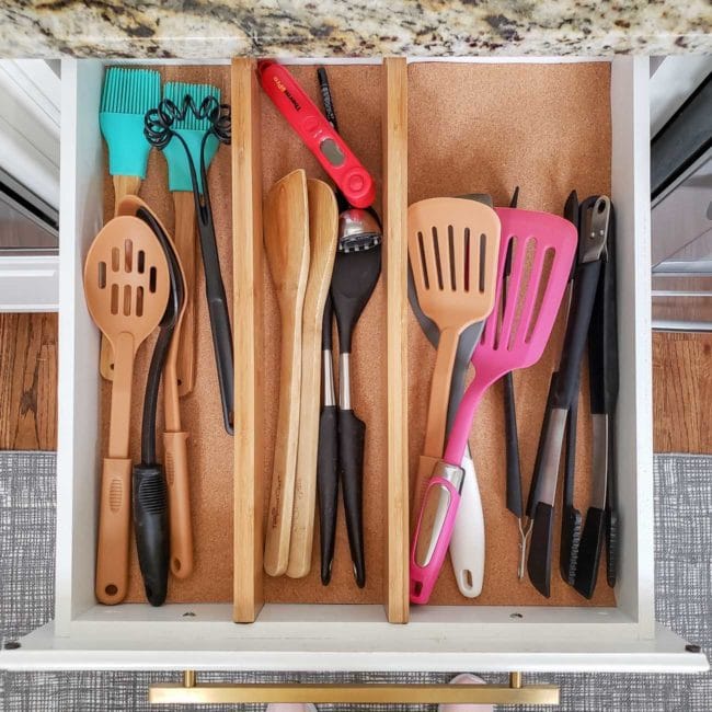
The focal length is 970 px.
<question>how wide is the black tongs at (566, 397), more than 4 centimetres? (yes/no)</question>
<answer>Yes</answer>
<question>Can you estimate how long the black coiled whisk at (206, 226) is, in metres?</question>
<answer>0.280 metres</answer>
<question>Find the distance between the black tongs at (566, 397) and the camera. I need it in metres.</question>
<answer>0.792 metres</answer>
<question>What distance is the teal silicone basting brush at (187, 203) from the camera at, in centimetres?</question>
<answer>81.7 centimetres</answer>
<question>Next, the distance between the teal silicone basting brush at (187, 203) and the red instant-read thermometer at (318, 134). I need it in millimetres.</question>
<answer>124 millimetres</answer>
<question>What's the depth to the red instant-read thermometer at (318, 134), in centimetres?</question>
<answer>79.5 centimetres</answer>
